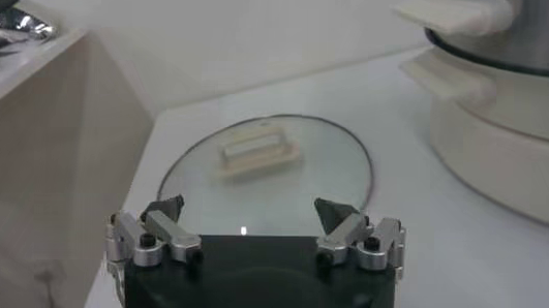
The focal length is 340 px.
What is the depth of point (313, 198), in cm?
39.8
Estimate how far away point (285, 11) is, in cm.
60.5
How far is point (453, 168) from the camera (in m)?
0.368
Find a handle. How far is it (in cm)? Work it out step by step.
Position in the image: (453, 12)
Opposite edges: (400, 4), (512, 22)
Span in the image = √((512 - 400)² + (22 - 4)²) = 113 px
Actual span ≈ 8.5 cm
Depth = focal length × actual span / span in the image = 340 × 8.5 / 113 = 25.6 cm
